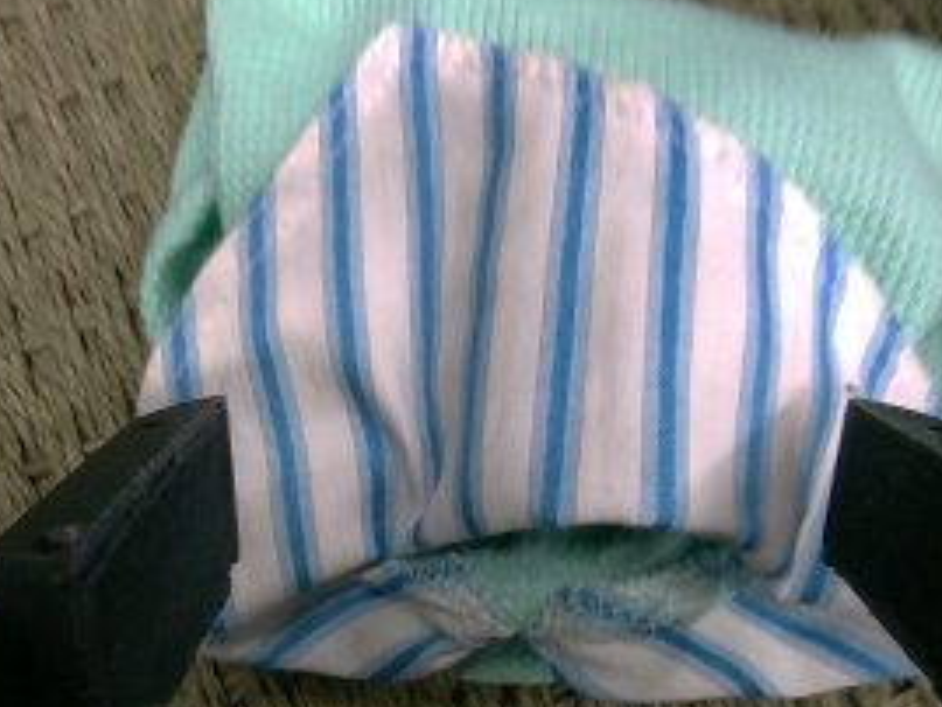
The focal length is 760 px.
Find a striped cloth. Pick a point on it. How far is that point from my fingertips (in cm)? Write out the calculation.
Where the fingertips would meet: at (530, 442), depth ≈ 11.4 cm
Striped cloth: at (534, 323), depth ≈ 10.8 cm
Ahead = object depth - fingertip depth = 10.8 - 11.4 = -0.6 cm
Right of the fingertips ≈ 0.0 cm
Down from the fingertips ≈ -1.7 cm
Straight-line distance = √(ahead² + right² + down²) = √((-0.6)² + 0.0² + (-1.7)²) = 1.8 cm
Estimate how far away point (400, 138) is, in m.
0.12
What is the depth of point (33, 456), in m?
0.14
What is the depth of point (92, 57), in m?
0.16
